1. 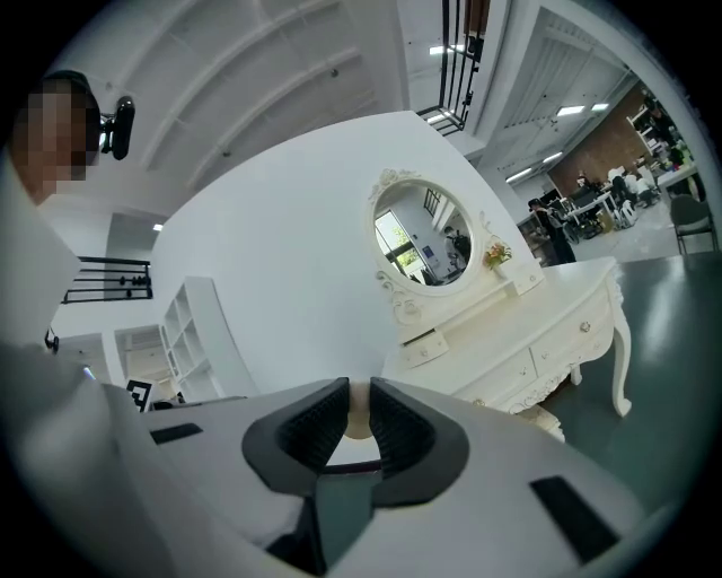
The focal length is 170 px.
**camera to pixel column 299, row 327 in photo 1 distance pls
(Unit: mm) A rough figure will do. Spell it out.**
nine hundred sixty-seven millimetres

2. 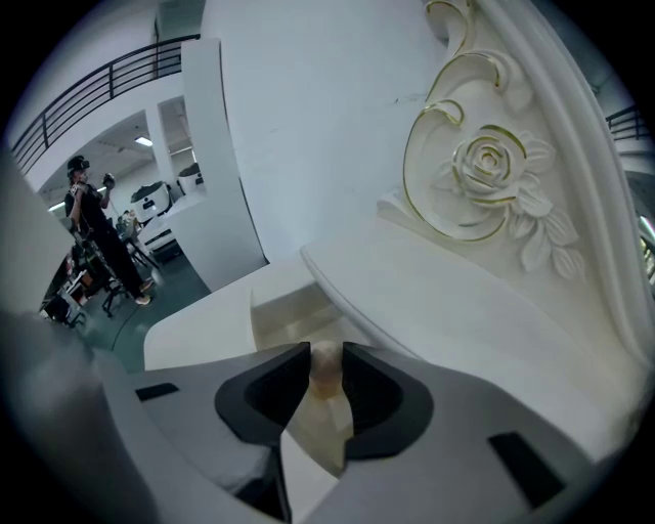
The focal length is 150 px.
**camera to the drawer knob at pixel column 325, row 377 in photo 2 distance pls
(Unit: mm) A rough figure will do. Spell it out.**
ninety-nine millimetres

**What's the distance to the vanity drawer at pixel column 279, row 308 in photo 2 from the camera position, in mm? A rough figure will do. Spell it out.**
one hundred fifty-six millimetres

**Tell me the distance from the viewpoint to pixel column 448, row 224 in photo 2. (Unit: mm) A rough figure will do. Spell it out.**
one hundred thirty-three millimetres

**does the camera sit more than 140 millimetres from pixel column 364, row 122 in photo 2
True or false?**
true

